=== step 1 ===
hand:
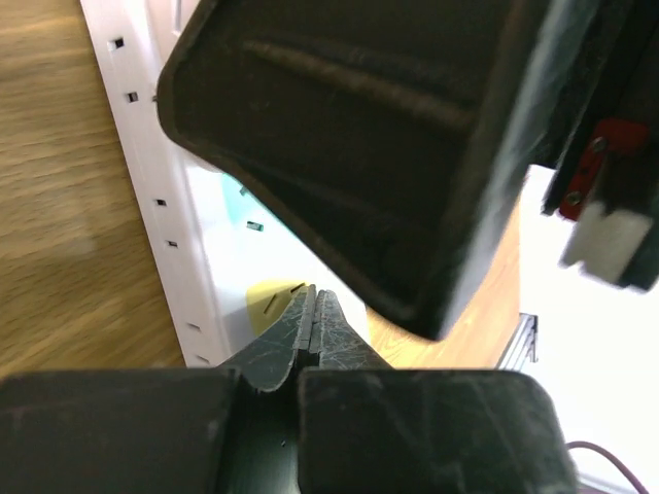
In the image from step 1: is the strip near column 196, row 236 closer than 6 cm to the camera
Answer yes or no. no
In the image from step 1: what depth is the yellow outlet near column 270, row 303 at About 14.1 cm from the camera.
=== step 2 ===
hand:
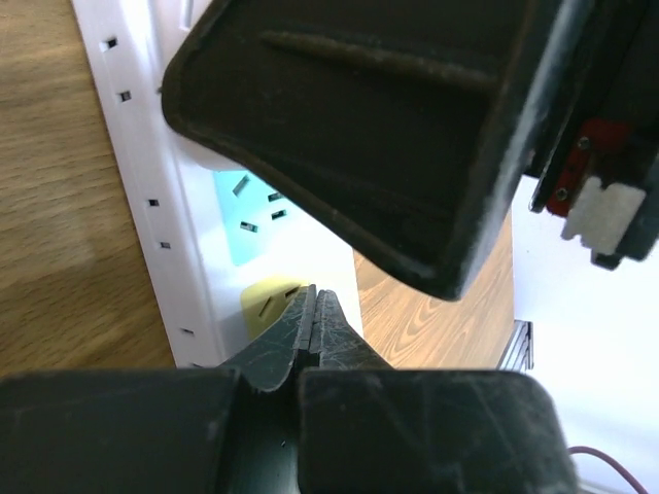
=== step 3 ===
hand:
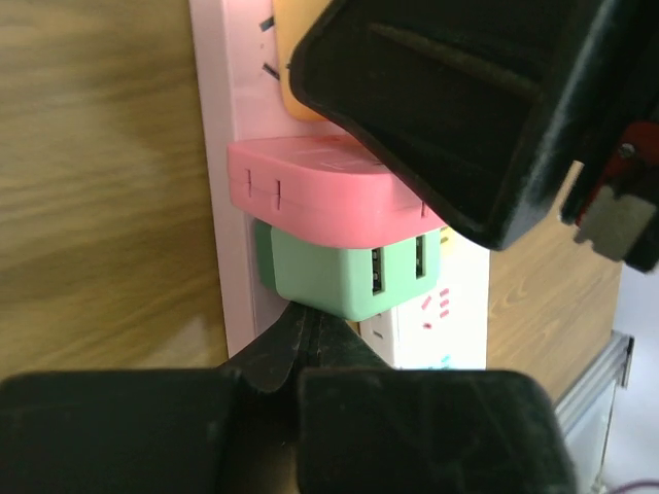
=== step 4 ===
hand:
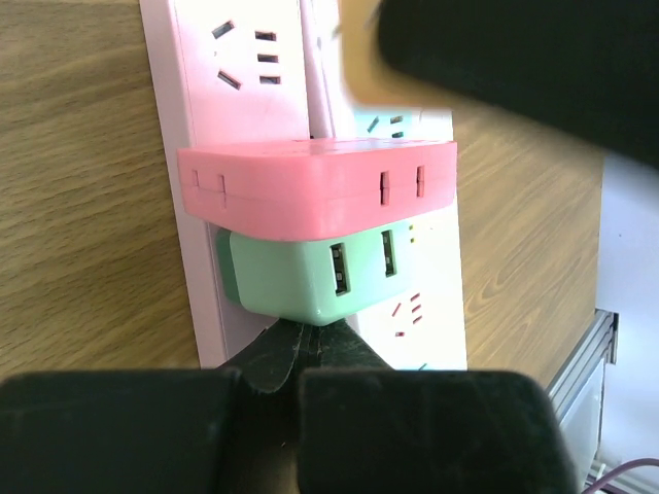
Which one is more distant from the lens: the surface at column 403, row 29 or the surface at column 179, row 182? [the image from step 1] That would be the surface at column 179, row 182.
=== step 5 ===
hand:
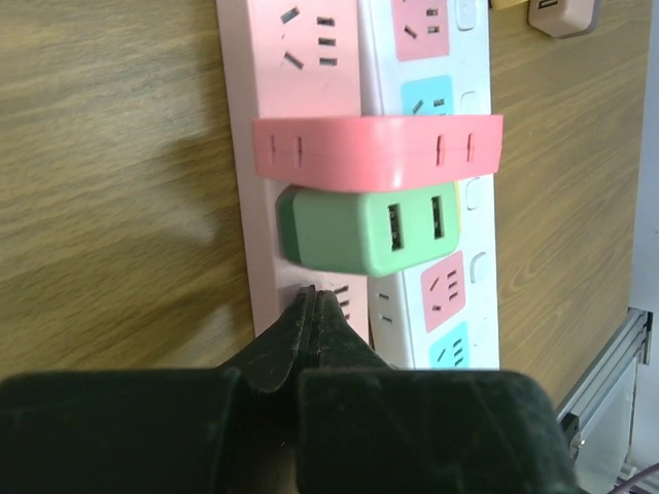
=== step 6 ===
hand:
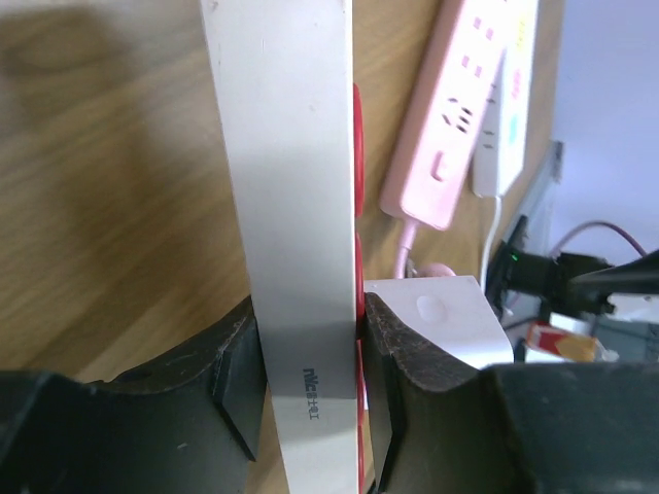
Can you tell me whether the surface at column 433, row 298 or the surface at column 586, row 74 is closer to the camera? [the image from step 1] The surface at column 433, row 298 is closer to the camera.
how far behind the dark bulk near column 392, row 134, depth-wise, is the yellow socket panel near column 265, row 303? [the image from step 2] Something like 8.4 cm.
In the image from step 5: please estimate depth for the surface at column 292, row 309 Looks like 12.2 cm.
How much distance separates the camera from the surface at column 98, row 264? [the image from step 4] It's 12.7 cm away.
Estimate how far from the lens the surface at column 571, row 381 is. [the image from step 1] About 63.0 cm.
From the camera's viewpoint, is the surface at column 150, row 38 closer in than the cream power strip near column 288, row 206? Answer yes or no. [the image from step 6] no
